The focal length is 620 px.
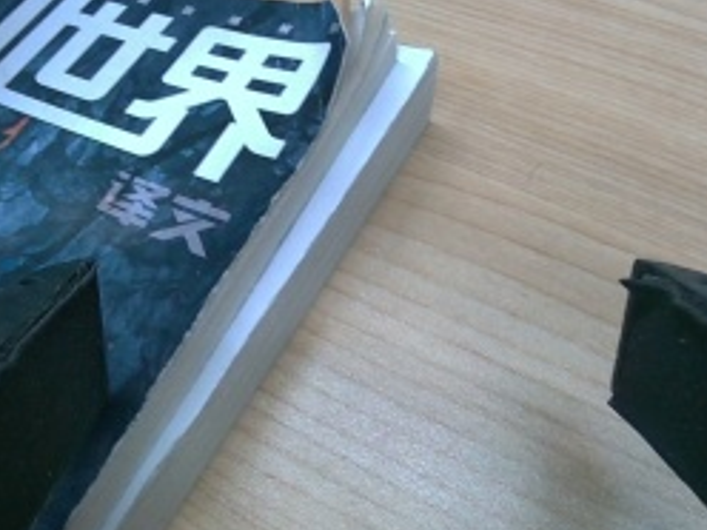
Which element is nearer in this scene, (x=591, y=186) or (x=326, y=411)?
(x=326, y=411)

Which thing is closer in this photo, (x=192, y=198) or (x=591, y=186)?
(x=192, y=198)

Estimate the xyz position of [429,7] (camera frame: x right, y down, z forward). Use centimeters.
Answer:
(2.3, -7.8, 18.7)

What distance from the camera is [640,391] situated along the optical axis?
0.094 meters

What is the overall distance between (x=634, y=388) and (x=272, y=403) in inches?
2.72

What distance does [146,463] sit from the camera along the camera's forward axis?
0.343ft

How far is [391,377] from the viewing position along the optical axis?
0.132 meters

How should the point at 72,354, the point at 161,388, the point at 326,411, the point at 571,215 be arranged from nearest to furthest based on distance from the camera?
the point at 72,354, the point at 161,388, the point at 326,411, the point at 571,215

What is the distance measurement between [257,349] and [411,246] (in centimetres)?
4.6

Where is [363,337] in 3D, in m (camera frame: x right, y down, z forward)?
(0.002, 0.016, 0.137)

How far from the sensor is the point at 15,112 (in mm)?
141

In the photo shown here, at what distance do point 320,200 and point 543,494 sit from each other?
0.235ft

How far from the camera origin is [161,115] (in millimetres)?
136

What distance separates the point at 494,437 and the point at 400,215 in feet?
0.182

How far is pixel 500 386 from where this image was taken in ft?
0.428

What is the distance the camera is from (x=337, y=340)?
13.7 cm

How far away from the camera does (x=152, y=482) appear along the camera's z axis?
0.345ft

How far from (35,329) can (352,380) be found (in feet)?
0.240

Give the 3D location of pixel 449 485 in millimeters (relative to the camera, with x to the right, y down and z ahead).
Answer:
(18, 42, 121)

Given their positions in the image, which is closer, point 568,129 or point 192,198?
point 192,198

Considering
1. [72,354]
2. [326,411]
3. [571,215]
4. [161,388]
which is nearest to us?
[72,354]

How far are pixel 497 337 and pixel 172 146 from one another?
8.1 centimetres

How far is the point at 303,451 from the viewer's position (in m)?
0.125
